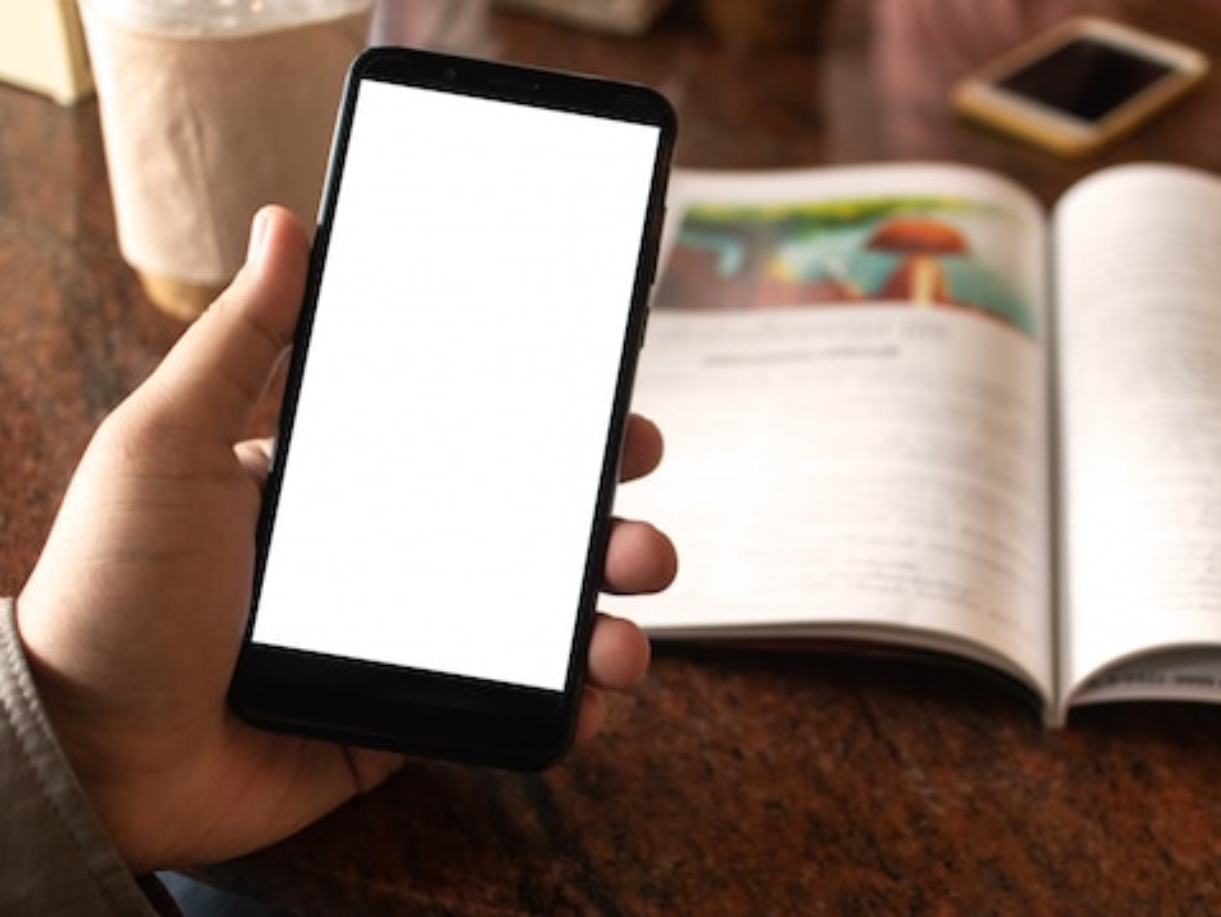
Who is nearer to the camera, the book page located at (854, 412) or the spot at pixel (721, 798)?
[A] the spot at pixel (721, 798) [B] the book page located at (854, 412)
A
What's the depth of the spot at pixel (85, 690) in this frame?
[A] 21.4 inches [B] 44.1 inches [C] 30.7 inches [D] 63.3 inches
C
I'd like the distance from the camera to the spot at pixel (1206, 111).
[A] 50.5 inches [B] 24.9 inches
A
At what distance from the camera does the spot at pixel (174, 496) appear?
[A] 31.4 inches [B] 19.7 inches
A
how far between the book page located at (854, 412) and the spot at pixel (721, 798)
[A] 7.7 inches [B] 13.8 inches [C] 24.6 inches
A
